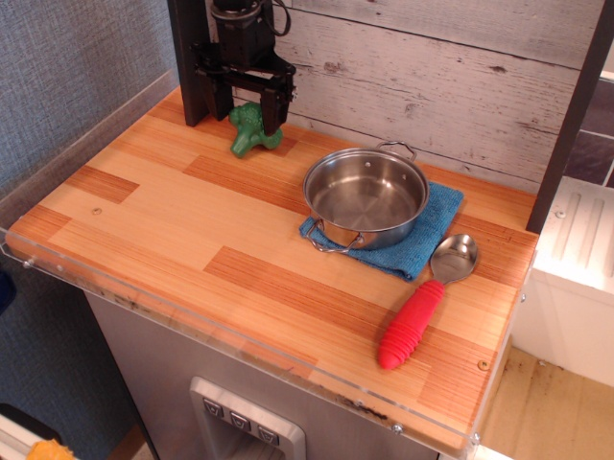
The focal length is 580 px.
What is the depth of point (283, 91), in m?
0.49
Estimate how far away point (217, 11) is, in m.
0.46
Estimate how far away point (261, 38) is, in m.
0.49
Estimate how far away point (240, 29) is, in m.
0.46
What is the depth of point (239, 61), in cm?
48.5
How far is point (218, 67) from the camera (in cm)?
51.9
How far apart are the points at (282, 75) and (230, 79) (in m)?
0.06
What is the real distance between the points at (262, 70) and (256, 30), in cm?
3.2
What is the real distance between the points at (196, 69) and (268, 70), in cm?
8.2
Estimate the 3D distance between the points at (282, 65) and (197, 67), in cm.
8.8
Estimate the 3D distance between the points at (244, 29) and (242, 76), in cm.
5.4
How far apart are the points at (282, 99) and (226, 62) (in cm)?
5.5
